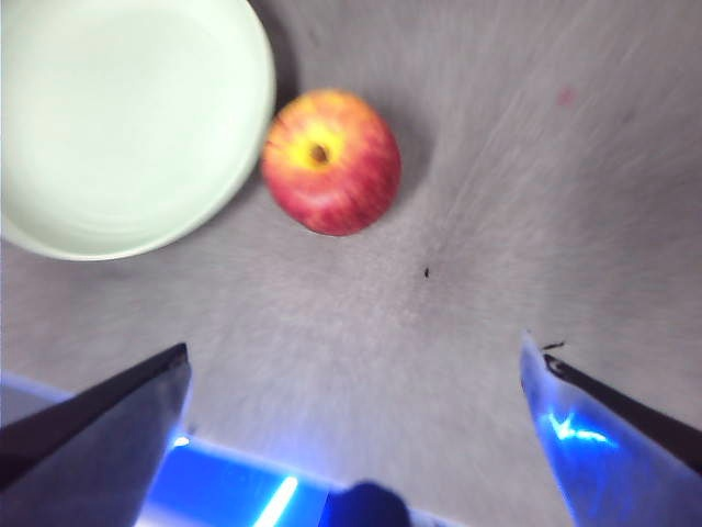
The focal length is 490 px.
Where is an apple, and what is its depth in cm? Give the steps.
Location: (331, 161)
Edge pixels: (281, 111), (382, 213)
Size in pixels = √((382 - 281)² + (213 - 111)²) = 144 px
Physical size ≈ 7.2 cm
Depth = focal length × physical size / size in pixels = 490 × 7.2 / 144 = 24.5 cm
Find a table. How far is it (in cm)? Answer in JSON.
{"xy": [494, 220], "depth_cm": 28.7}
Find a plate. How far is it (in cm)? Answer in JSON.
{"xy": [122, 122], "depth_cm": 31.2}
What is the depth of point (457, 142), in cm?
29.5
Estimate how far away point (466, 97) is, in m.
0.298
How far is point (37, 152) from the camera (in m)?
0.313
